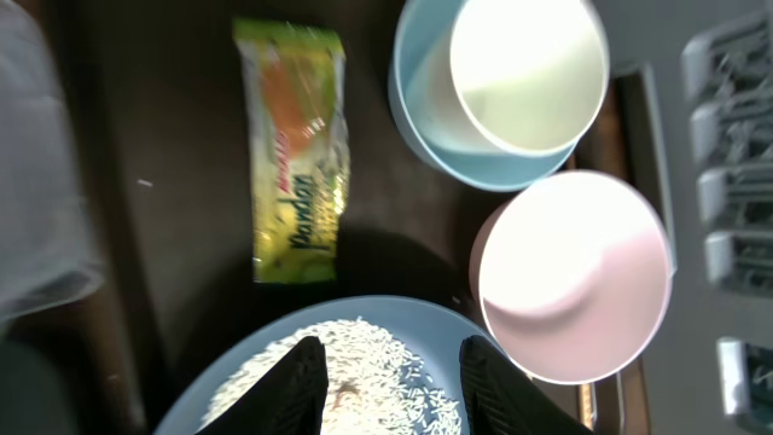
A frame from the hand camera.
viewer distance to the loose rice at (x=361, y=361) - 229 millimeters
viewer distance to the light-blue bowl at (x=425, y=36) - 198 millimeters
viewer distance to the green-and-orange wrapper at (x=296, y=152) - 205 millimeters
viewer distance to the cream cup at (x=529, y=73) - 189 millimeters
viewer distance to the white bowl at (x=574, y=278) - 270 millimeters
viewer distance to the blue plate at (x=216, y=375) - 192 millimeters
